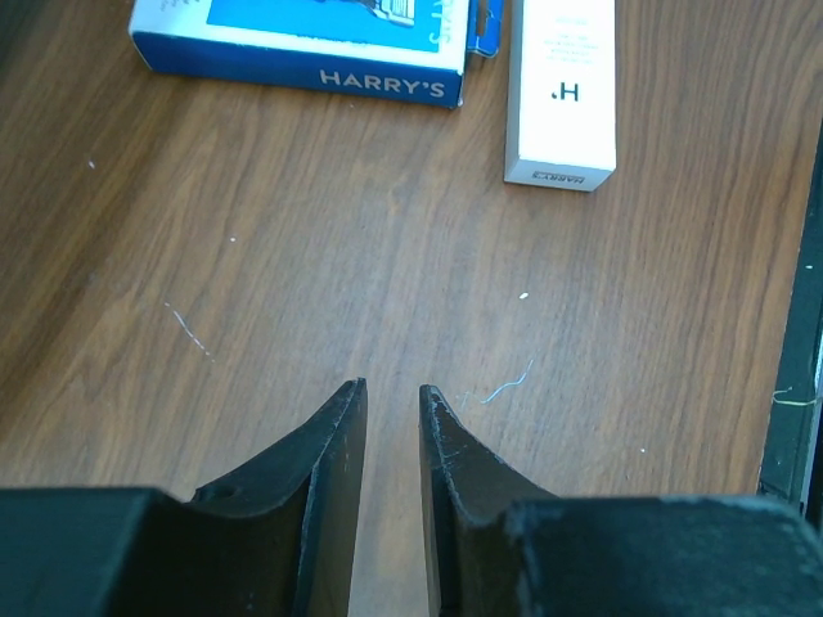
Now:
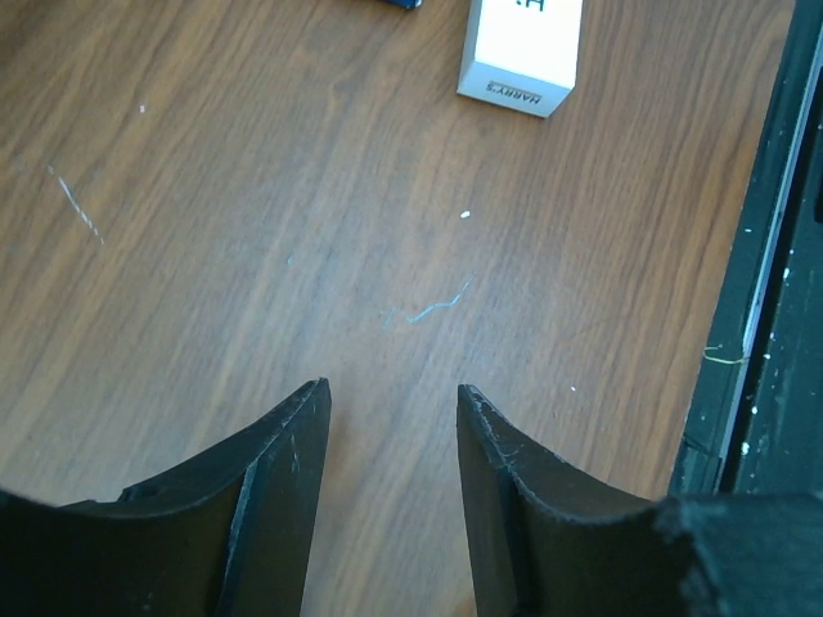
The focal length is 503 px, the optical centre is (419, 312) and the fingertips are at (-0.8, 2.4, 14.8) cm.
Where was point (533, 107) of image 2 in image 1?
[577, 185]
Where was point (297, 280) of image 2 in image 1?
[379, 376]
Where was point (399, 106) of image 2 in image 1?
[452, 201]
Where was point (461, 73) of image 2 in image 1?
[506, 164]
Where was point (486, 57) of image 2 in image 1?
[530, 154]
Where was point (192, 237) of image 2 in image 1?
[285, 348]
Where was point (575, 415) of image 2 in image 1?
[647, 476]
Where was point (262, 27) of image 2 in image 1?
[324, 148]
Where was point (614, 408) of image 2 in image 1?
[685, 465]
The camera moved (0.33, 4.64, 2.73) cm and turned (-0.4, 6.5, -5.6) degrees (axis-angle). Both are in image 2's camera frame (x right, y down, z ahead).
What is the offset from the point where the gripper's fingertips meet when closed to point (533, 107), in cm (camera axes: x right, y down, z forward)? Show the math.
Match in image 1: (577, 185)
Lens distortion: small
Without the rotation = (577, 185) rotated by (0.4, -6.5, 5.6) degrees = (528, 198)
Disparity in y = 198 - 107 = 91 px
Pixels from centre = 198 - 312 = -114 px
Depth = (focal length × move down - pixels from centre × move ahead) / disparity = (503 × 4.64 - (-114) × 2.73) / 91 = (2333.92 - (-311.22)) / 91 = 2645.14 / 91 = 29.1 cm
Right of the camera = (x - centre x) × depth / focal length = (533 - 419) × 29.1 / 503 = 6.6 cm
Down from the camera = (y - centre y) × depth / focal length = (107 - 312) × 29.1 / 503 = -11.9 cm
Offset = (right, down, depth) - fingertips = (6.6, -11.9, 29.1) - (-0.8, 2.4, 14.8) = (7.4, -14.3, 14.3) cm
Between the fingers? no
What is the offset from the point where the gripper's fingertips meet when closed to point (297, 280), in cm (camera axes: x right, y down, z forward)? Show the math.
Match in image 1: (379, 376)
Lens distortion: small
Without the rotation = (379, 376) rotated by (0.4, -6.5, 5.6) degrees = (315, 366)
Disparity in y = 366 - 280 = 86 px
Pixels from centre = 366 - 312 = 54 px
Depth = (focal length × move down - pixels from centre × move ahead) / disparity = (503 × 4.64 - 54 × 2.73) / 86 = (2333.92 - 147.42) / 86 = 2186.5 / 86 = 25.4 cm
Right of the camera = (x - centre x) × depth / focal length = (297 - 419) × 25.4 / 503 = -6.2 cm
Down from the camera = (y - centre y) × depth / focal length = (280 - 312) × 25.4 / 503 = -1.6 cm
Offset = (right, down, depth) - fingertips = (-6.2, -1.6, 25.4) - (-0.8, 2.4, 14.8) = (-5.4, -4.0, 10.6) cm
Between the fingers? no
